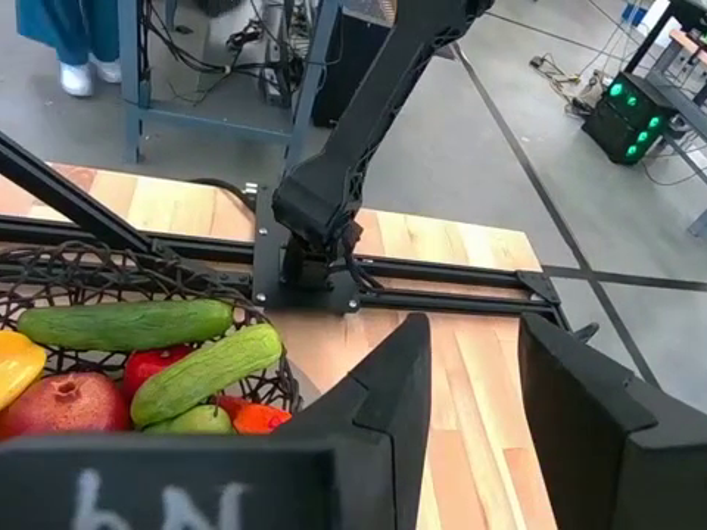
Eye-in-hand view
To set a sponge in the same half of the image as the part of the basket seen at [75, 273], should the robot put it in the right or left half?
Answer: left
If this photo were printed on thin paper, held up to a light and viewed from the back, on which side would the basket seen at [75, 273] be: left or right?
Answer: right
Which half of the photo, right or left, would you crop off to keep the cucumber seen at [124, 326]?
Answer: right
